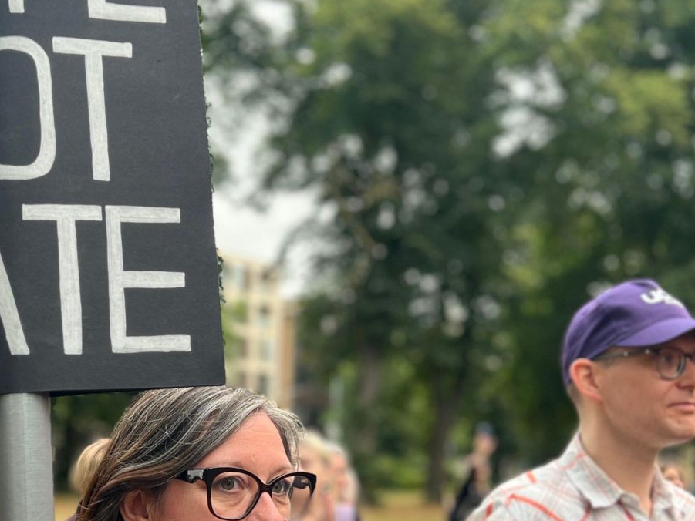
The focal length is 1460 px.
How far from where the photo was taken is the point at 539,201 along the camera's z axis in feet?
120

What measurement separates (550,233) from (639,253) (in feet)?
8.69

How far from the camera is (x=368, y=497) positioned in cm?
3915

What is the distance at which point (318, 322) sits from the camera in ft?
126

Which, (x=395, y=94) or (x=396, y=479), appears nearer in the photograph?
(x=395, y=94)

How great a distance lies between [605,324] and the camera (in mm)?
3491

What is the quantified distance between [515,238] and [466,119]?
353 cm

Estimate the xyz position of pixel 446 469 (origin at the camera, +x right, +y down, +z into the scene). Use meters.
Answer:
(3.09, 6.59, 46.21)

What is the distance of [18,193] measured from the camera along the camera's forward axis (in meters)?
1.90

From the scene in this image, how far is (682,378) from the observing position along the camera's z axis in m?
3.41

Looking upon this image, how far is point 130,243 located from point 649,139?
110 ft

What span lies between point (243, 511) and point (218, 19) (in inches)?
1439

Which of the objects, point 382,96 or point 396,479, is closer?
point 382,96

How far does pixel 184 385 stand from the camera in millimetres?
1972

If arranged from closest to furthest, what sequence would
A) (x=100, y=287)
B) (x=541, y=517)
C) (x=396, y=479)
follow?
(x=100, y=287) < (x=541, y=517) < (x=396, y=479)

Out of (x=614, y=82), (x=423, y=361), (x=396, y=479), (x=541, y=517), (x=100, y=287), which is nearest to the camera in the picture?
(x=100, y=287)

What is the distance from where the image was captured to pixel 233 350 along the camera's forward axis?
1989 inches

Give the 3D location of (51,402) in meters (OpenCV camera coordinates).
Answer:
(-0.40, 0.19, 1.94)

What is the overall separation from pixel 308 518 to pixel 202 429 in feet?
14.9

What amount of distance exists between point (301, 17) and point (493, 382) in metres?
11.3

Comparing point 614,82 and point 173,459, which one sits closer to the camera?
point 173,459

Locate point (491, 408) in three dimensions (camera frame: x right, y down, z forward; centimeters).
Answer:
(494, 510, 5059)

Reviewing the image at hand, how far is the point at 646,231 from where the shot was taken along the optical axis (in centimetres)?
3609
